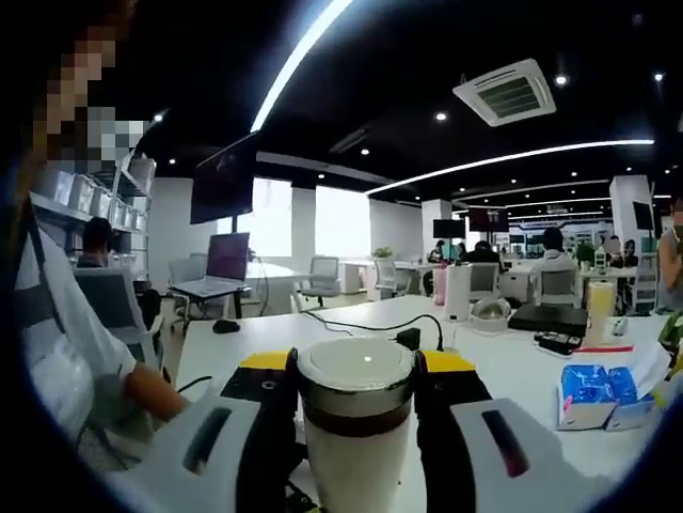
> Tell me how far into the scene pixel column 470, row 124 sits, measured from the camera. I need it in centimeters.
roughly 273.5 cm
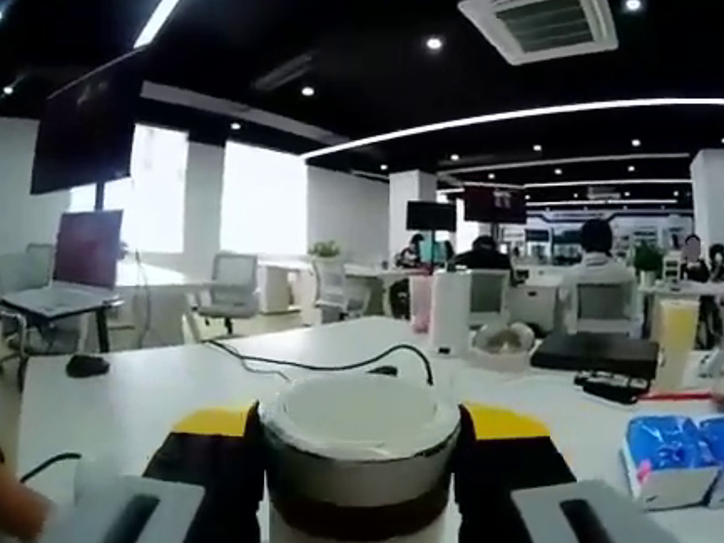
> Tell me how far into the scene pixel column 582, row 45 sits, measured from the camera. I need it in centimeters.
roughly 192.0 cm
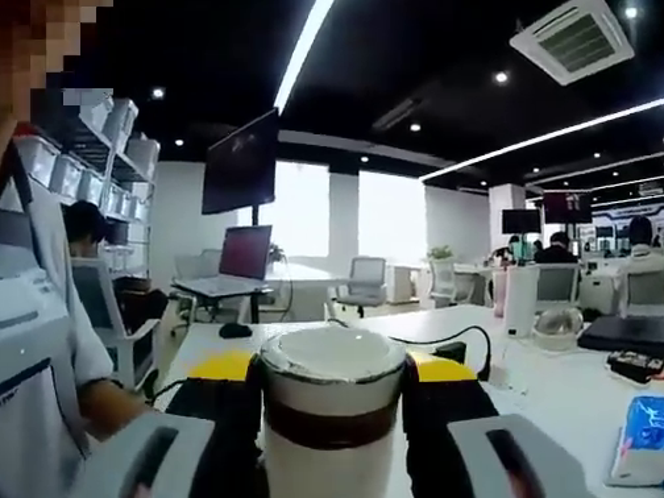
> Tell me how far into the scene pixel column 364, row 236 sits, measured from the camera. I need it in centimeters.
roughly 523.8 cm
